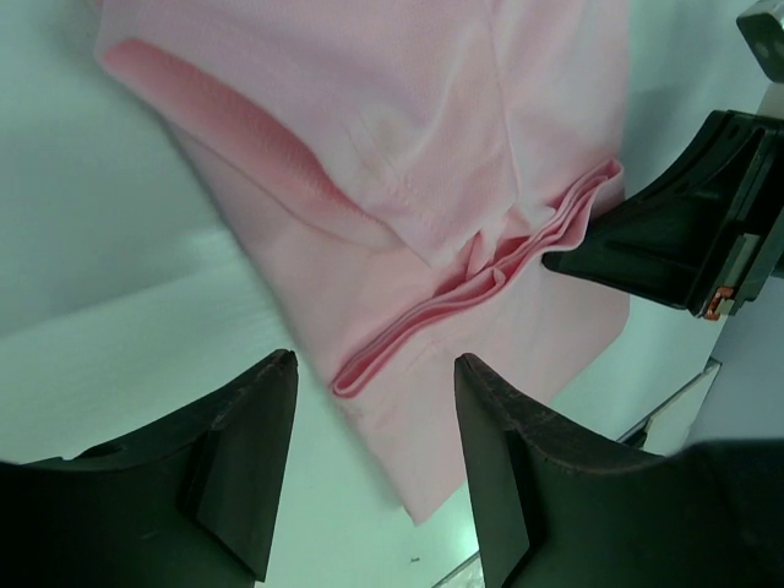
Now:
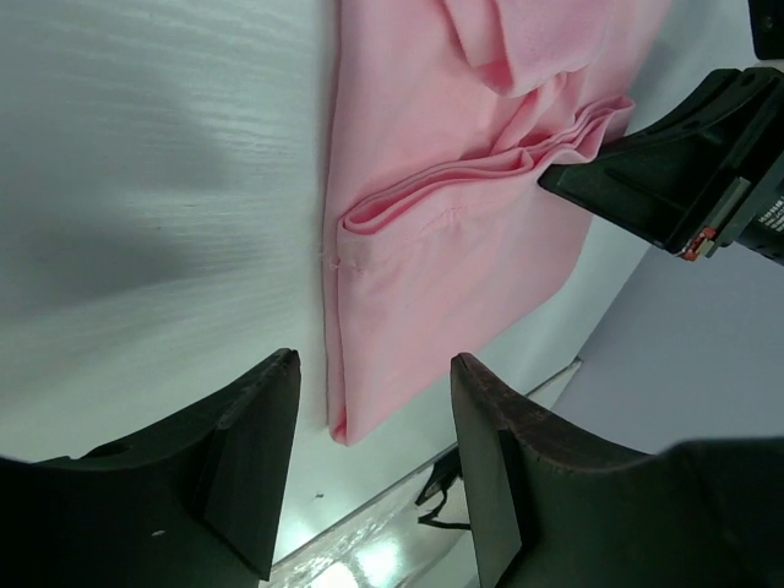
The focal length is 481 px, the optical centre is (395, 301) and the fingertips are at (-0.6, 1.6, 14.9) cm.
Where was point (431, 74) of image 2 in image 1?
[371, 259]
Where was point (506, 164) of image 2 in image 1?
[479, 287]
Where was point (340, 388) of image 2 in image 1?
[394, 485]
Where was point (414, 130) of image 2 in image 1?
[376, 296]
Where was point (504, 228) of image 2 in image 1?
[510, 323]
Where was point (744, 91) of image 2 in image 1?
[730, 145]
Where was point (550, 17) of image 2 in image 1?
[448, 201]
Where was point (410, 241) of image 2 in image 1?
[399, 380]
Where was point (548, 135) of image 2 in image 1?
[524, 237]
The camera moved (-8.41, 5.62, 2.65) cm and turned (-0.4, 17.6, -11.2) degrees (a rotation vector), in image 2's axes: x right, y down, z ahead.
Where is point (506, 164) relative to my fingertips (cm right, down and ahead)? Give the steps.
Same point in image 1: (479, 287)
Lens distortion: small
Without the rotation = (479, 287) rotated by (0.4, -17.6, 11.2) degrees = (332, 286)
Shift in x = 332 - 506 = -174 px
Pixels from centre = 332 - 395 = -63 px
Depth = (focal length * move right - pixels from centre * move ahead) / shift = (481 * (-8.41) - (-63) * 2.65) / (-174) = (-4045.21 - (-166.95)) / (-174) = -3878.26 / (-174) = 22.3 cm
Right of the camera = (x - centre x) * depth / focal length = (506 - 395) * 22.3 / 481 = 5.1 cm
Down from the camera = (y - centre y) * depth / focal length = (164 - 301) * 22.3 / 481 = -6.4 cm
Offset = (right, down, depth) - fingertips = (5.1, -6.4, 22.3) - (-0.6, 1.6, 14.9) = (5.7, -8.0, 7.4) cm
Between the fingers? no
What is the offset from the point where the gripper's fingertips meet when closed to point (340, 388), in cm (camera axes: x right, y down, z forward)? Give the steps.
Same point in image 1: (394, 485)
Lens distortion: small
Without the rotation = (394, 485) rotated by (0.4, -17.6, 11.2) degrees = (204, 473)
Shift in x = 204 - 340 = -136 px
Pixels from centre = 204 - 395 = -191 px
Depth = (focal length * move right - pixels from centre * move ahead) / shift = (481 * (-8.41) - (-191) * 2.65) / (-136) = (-4045.21 - (-506.15)) / (-136) = -3539.06 / (-136) = 26.0 cm
Right of the camera = (x - centre x) * depth / focal length = (340 - 395) * 26.0 / 481 = -3.0 cm
Down from the camera = (y - centre y) * depth / focal length = (388 - 301) * 26.0 / 481 = 4.7 cm
Offset = (right, down, depth) - fingertips = (-3.0, 4.7, 26.0) - (-0.6, 1.6, 14.9) = (-2.4, 3.1, 11.1) cm
Between the fingers? no
